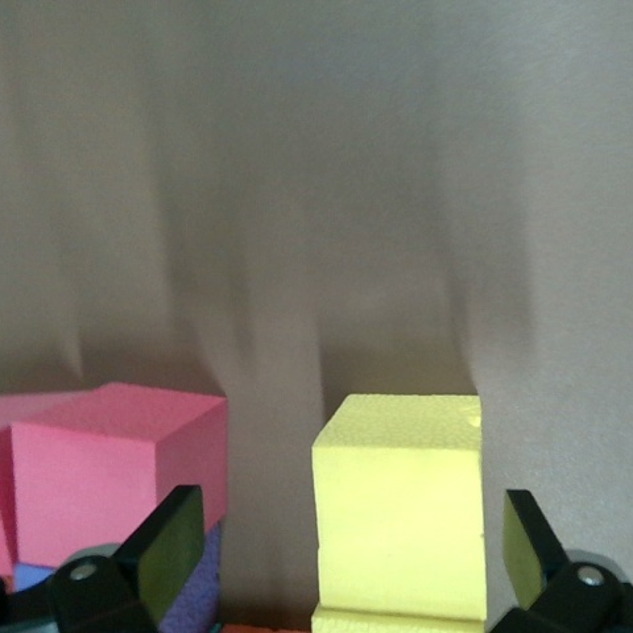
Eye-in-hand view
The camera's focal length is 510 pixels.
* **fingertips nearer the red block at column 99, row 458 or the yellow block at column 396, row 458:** the yellow block
